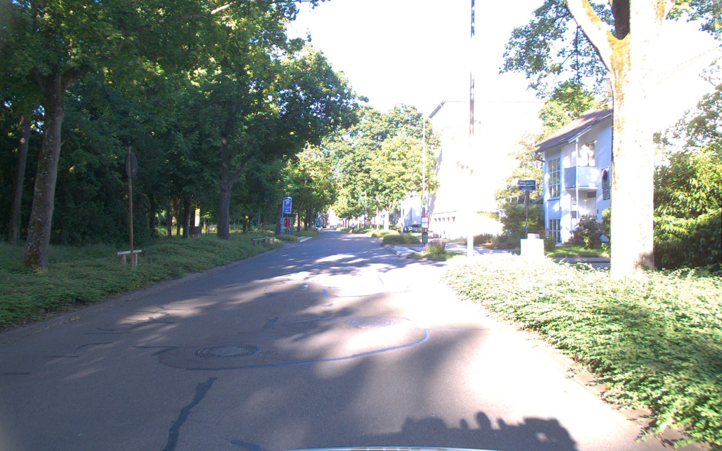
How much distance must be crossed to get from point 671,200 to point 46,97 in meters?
14.4

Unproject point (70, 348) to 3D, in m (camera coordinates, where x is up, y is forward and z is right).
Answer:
(-1.55, 7.79, -3.80)

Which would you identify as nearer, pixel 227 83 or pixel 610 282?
pixel 610 282

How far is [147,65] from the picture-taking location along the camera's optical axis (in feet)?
41.2

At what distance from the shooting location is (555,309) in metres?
7.48

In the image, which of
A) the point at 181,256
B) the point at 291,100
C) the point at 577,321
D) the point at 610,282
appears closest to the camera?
the point at 577,321

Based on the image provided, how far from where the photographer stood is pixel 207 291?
565 inches

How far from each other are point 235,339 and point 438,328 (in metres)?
2.95

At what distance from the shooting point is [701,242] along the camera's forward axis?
520 inches

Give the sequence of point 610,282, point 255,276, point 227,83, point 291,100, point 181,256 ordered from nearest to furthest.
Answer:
1. point 610,282
2. point 255,276
3. point 181,256
4. point 227,83
5. point 291,100

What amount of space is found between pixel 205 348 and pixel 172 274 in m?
10.6

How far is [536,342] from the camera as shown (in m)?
7.70

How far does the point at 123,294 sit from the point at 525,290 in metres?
8.43

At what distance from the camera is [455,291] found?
44.8ft

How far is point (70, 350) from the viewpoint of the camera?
7636mm

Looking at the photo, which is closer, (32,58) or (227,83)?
(32,58)

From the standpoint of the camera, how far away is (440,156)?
7336 centimetres

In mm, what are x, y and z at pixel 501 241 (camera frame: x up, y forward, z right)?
(-1094, 35217, 7828)

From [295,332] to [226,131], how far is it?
22.2 metres

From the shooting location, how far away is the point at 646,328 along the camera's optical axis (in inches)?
219

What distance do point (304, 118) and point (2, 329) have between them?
19.6 metres

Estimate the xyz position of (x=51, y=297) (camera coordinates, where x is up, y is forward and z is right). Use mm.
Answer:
(-1178, 9854, -5120)

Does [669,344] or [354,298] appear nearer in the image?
[669,344]
